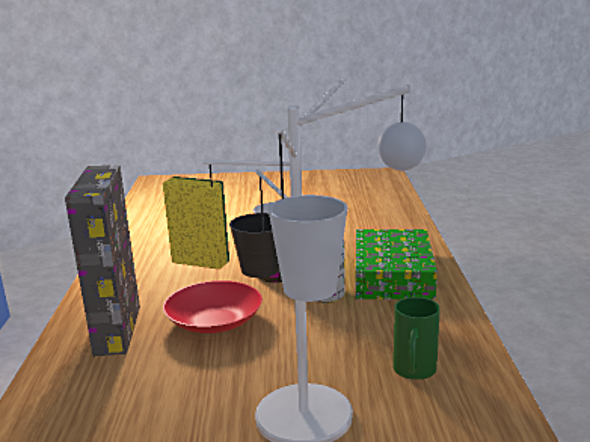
> What's the spatial distance between the box at (104, 258) and the sponge at (196, 222) in cm?
Approximately 31.7 centimeters.
> Where along the depth axis is the mug at (415, 337), counting from the camera in cm?
Approximately 102.9 centimeters.
> What is the depth value of the box at (104, 258) in cm?
Approximately 112.7 centimeters.
> Nearer to camera: the sponge at (196, 222), or the bowl at (213, 306)?
The sponge.
> How much distance separates the camera from the spot at pixel (325, 399) in cm?
Approximately 102.3 centimeters.
> the spot at pixel (334, 352) further from lens than the spot at pixel (328, 420)
True or false?
True.
> Could you work out the distance between the mug at (415, 337) and the bowl at (213, 306) in cm?
Approximately 45.5 centimeters.
> Give me the range from the camera to the spot at pixel (399, 156). Measure in cm.
Approximately 78.1 centimeters.
